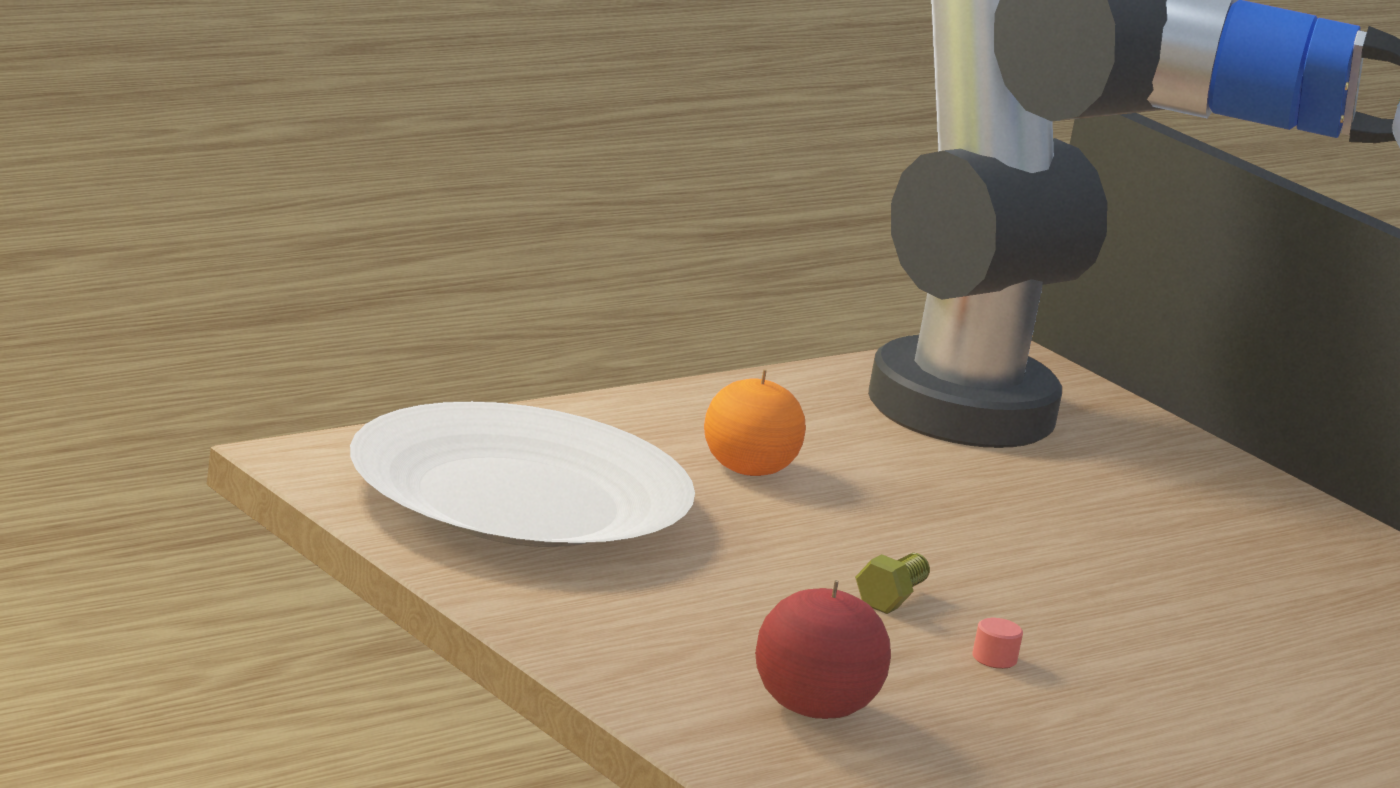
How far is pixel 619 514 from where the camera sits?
7.390 feet

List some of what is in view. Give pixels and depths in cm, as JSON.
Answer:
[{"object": "cylinder", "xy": [997, 643], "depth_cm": 212.6}, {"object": "plate", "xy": [522, 473], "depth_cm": 229.3}]

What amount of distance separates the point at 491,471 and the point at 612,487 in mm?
80

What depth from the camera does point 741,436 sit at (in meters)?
2.33

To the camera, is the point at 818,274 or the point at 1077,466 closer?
the point at 1077,466

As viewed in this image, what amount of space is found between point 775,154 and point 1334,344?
276.9 cm

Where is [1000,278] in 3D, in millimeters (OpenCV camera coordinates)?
(210, -81, 2440)

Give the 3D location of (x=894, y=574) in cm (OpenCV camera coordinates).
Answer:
(12.1, 11.2, 217.2)

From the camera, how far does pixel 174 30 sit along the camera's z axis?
5.37m

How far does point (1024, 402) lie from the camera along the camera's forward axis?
2.48 metres

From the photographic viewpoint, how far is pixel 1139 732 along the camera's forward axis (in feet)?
6.82

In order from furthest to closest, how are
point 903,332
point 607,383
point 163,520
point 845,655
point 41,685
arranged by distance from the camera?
1. point 903,332
2. point 607,383
3. point 163,520
4. point 41,685
5. point 845,655

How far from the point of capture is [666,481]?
2280 mm

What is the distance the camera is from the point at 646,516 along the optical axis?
7.340 ft

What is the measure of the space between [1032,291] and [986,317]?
3.9 cm

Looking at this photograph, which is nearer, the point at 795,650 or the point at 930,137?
the point at 795,650

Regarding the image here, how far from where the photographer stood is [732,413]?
7.647 ft

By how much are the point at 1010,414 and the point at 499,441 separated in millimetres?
383
